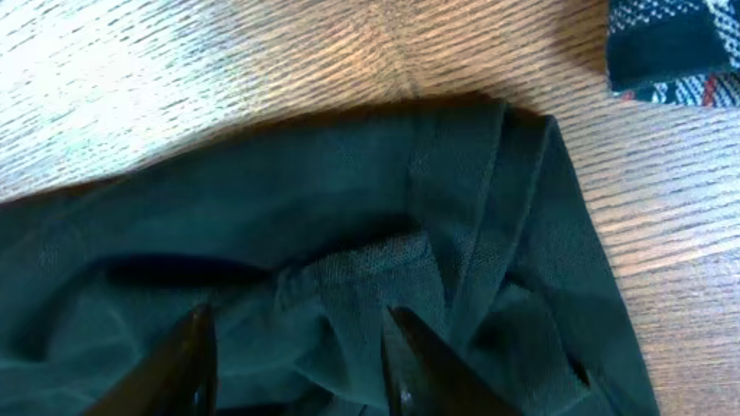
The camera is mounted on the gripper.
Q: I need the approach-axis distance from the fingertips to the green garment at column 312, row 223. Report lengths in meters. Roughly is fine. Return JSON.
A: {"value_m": 0.06}
